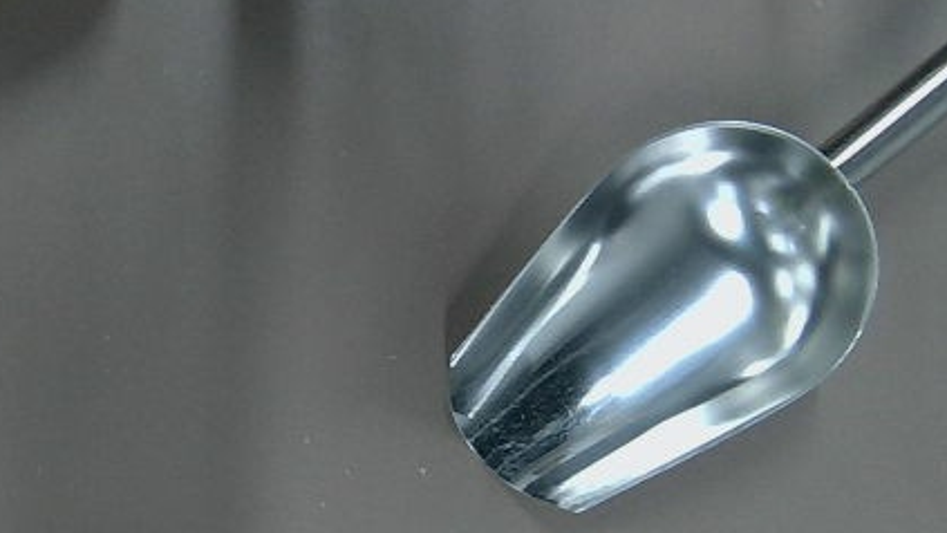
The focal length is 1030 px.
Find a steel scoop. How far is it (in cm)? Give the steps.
Position in the image: (661, 321)
Endpoints: (709, 124), (836, 368)
Apparent span = √((836 − 709)² + (368 − 124)²) = 275 px
Physical span ≈ 9.0 cm
Distance = focal length × physical span / apparent span = 1030 × 9.0 / 275 = 33.7 cm
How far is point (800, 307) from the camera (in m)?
0.347
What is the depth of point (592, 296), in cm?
35.6
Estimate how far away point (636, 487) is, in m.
0.373
